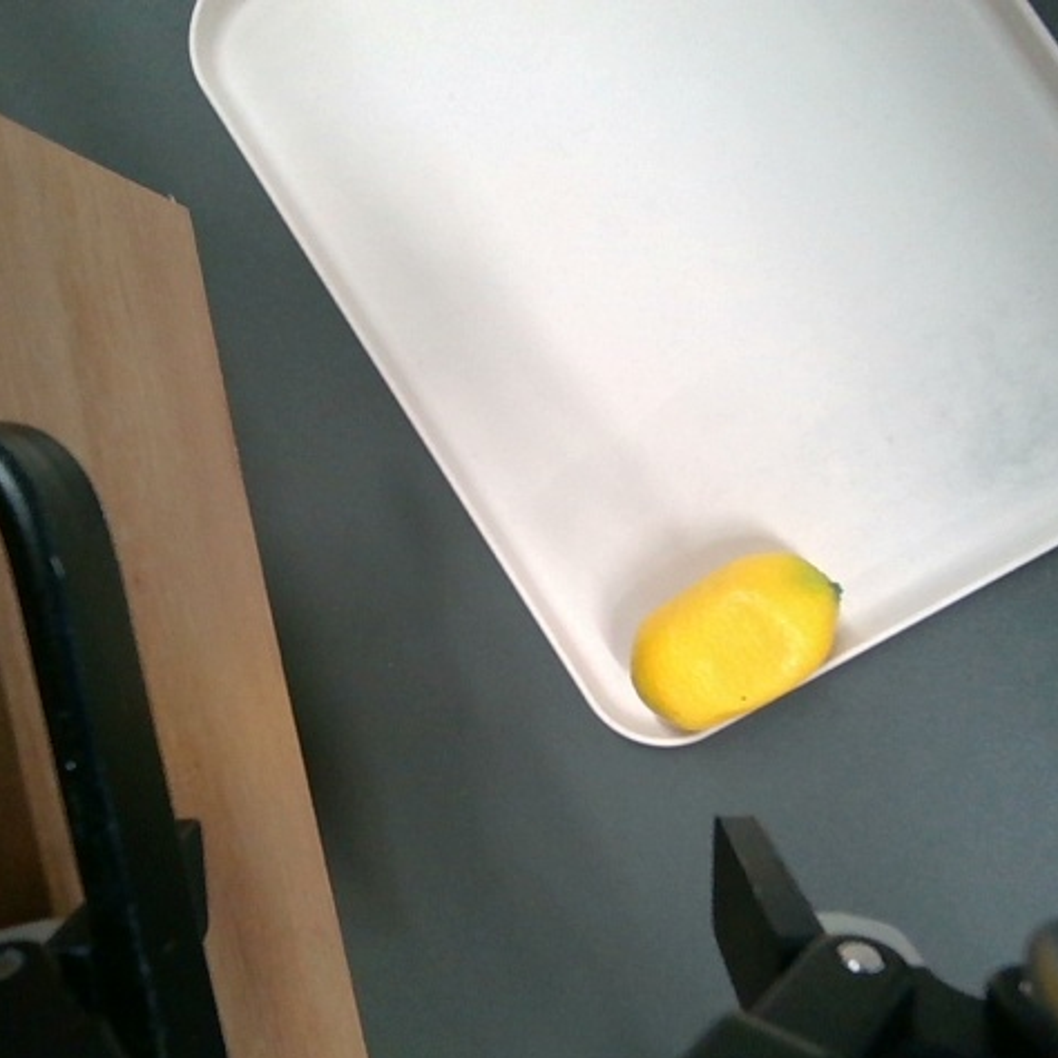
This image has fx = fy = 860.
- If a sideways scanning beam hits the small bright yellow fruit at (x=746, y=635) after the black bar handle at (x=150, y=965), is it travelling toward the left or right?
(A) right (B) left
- A
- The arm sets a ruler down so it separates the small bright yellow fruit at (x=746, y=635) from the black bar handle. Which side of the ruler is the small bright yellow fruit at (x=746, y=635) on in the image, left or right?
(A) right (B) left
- A
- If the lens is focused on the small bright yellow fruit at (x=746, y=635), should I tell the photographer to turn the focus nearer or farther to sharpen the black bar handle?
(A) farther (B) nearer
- B
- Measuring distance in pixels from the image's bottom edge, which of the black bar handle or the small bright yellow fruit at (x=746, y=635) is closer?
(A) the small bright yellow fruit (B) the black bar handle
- B
